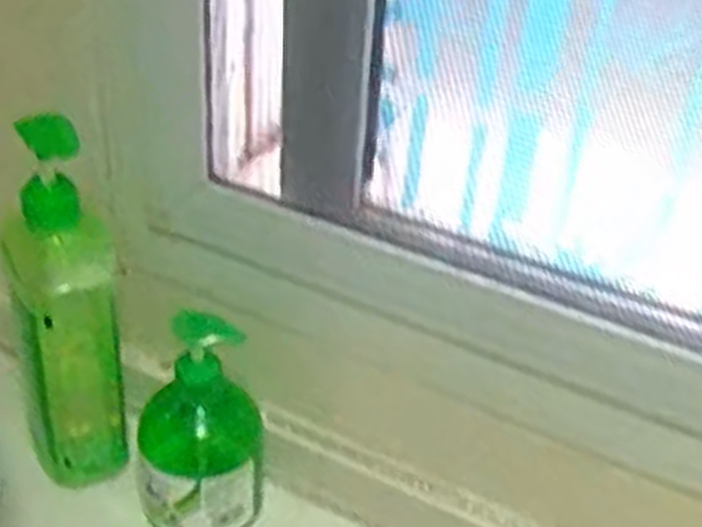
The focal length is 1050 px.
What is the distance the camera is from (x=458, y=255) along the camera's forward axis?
2.080 ft

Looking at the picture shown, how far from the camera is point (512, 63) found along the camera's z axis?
0.56 metres

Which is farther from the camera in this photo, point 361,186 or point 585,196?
point 361,186

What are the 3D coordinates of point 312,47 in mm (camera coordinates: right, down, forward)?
(-22, -124, 603)

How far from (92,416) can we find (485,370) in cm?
28.1

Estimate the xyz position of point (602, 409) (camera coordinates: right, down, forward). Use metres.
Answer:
(0.151, 0.088, 0.645)

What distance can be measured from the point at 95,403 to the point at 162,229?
0.14 m

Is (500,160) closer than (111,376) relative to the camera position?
Yes

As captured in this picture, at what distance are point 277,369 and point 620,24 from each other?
0.33 m

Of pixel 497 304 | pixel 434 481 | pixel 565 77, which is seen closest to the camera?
pixel 565 77

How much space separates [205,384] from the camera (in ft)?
2.18

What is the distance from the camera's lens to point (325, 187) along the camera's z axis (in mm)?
649

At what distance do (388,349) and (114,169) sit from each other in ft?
0.79

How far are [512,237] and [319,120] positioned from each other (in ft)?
0.44

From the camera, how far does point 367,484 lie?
2.392 ft

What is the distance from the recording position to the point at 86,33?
70.3cm

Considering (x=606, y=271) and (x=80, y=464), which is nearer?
(x=606, y=271)

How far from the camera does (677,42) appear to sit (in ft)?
1.68

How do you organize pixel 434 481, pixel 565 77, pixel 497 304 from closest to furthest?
pixel 565 77, pixel 497 304, pixel 434 481

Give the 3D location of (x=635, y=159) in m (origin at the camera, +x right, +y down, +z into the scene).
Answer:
(0.146, -0.053, 0.549)

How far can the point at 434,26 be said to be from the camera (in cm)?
56.7

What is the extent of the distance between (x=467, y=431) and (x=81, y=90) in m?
0.35

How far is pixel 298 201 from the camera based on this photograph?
25.91 inches
